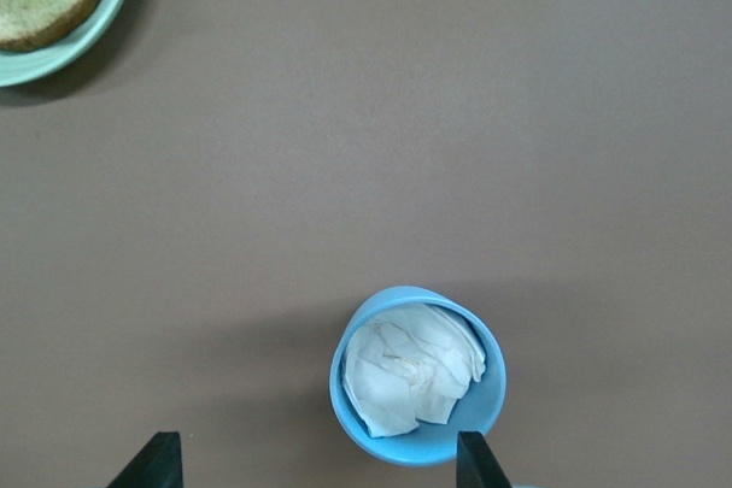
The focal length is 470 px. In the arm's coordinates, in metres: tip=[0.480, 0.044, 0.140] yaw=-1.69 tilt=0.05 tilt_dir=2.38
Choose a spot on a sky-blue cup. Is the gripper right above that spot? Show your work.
Sky-blue cup: pixel (427, 446)
Where the gripper would land: (331, 381)
Gap right in the image: about 0.045 m
Gap up in the image: about -0.034 m
Image right, in the arm's axes = (cos(yaw), sin(yaw)) = (cos(-1.69), sin(-1.69)) = (-0.119, -0.993)
Image up, in the arm's axes = (-sin(yaw), cos(yaw)) = (0.993, -0.119)
Move = gap right * image right + gap up * image up = 0.045 * (-0.119, -0.993) + (-0.034) * (0.993, -0.119) = (-0.039, -0.041) m
Target = tip + move = (0.480, 0.044) + (-0.039, -0.041) = (0.441, 0.003) m
Distance to move = sqrt((-0.039)^2 + (-0.041)^2) = 0.057 m
Lined up (within 0.02 m)? 0.057 >= 0.02, so no
